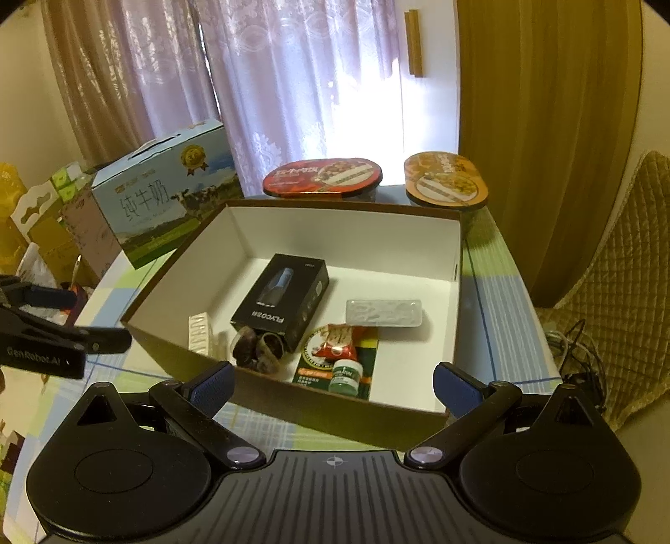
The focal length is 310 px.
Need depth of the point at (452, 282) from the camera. 401 mm.
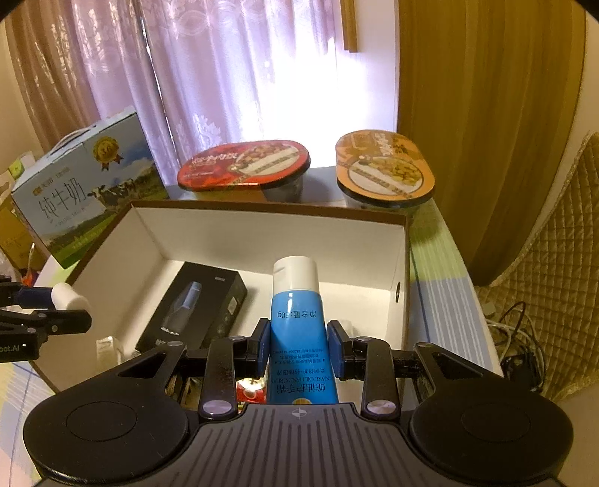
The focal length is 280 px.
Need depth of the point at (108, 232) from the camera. 293 mm.
